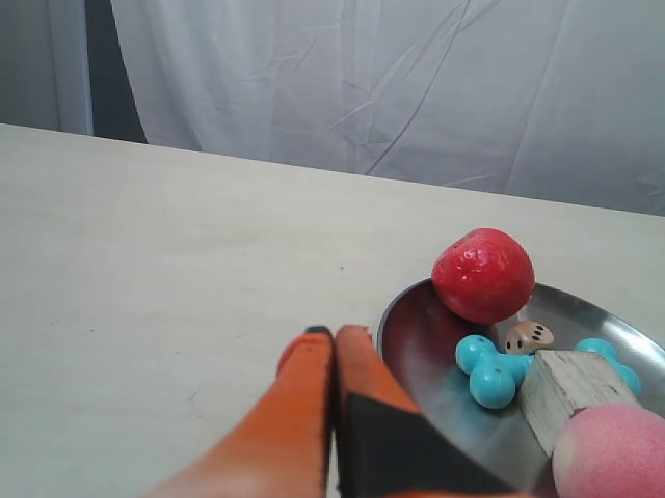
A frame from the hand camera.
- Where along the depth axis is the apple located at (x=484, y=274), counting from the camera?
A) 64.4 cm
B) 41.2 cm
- B)
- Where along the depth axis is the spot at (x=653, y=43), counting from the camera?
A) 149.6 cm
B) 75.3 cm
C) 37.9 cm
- B)
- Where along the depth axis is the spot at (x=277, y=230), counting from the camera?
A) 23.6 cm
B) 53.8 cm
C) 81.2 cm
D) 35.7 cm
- B)
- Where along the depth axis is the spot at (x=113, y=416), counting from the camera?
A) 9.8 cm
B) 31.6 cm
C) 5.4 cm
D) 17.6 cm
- B)
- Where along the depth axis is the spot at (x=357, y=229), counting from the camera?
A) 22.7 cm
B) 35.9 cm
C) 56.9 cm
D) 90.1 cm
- C)
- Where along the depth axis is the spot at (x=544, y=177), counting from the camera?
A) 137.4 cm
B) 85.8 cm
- B)
